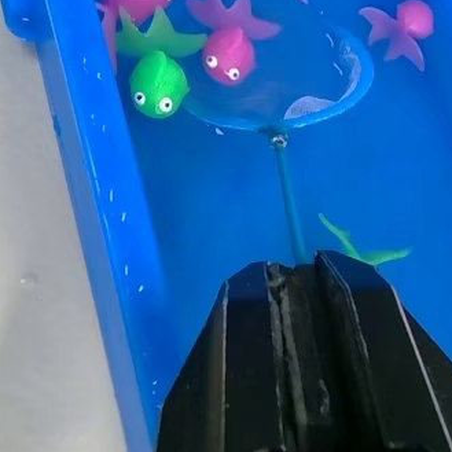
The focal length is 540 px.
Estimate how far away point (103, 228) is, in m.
0.110
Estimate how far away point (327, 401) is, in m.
0.063
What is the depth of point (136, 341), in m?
0.099
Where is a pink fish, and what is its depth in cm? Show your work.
Location: (226, 52)
Endpoints: (228, 26), (228, 84)
Apparent span = 84 - 26 = 58 px
Real span ≈ 2.1 cm
Distance from the camera = focal length × real span / apparent span = 540 × 2.1 / 58 = 19.6 cm
